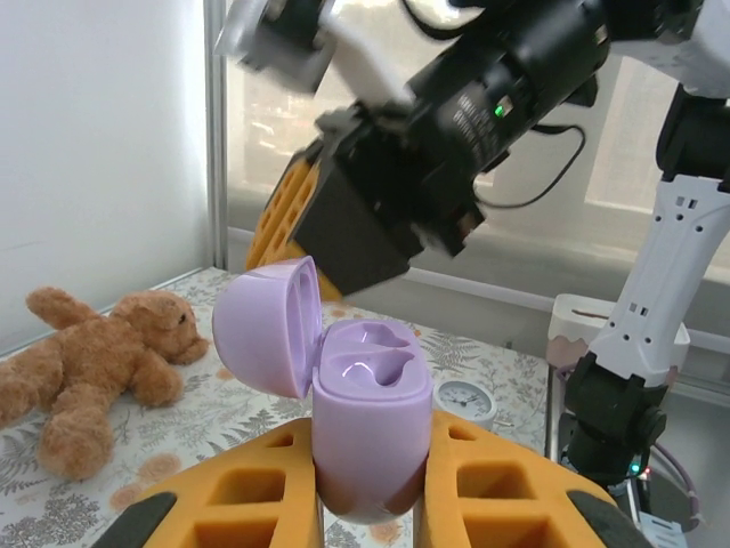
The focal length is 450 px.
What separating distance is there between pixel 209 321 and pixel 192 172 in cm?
35.6

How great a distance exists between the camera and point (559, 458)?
1.747ft

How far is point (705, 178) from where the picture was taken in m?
0.385

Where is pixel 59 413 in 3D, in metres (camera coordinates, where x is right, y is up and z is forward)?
(-0.296, -0.138, 0.439)

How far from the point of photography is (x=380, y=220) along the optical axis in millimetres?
193

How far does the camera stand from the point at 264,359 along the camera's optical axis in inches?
2.85

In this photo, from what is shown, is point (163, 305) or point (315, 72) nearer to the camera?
point (315, 72)

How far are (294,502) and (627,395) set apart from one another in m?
0.470

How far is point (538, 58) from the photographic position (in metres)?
0.195

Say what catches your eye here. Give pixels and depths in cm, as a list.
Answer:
- floral table cover (172,434): 51.2 cm
- lilac charging case (371,400): 6.6 cm
- small round clock (467,400): 56.1 cm
- brown teddy bear (92,365): 51.3 cm

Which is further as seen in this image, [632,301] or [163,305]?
[163,305]

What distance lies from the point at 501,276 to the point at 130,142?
72.1 cm

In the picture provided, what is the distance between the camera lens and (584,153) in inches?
29.52

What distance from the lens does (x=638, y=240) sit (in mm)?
761

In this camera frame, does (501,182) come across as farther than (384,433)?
Yes

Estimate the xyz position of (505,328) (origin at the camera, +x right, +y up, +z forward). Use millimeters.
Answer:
(286, -106, 879)

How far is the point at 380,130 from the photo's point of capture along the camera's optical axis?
184 millimetres

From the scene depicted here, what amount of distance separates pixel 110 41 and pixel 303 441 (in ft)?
2.768
